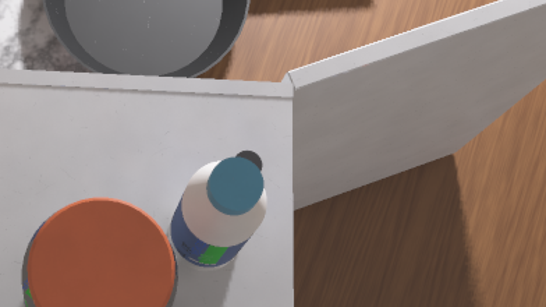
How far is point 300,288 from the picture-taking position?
53.59 inches

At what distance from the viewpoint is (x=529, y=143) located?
1.46m

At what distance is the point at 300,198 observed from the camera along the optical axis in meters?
1.31

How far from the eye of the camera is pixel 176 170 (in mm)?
795

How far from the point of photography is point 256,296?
78.2 cm

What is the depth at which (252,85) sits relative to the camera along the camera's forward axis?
820 millimetres

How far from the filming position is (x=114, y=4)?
1.40 meters

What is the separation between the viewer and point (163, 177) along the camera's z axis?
792 millimetres

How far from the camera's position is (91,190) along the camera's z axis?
781mm
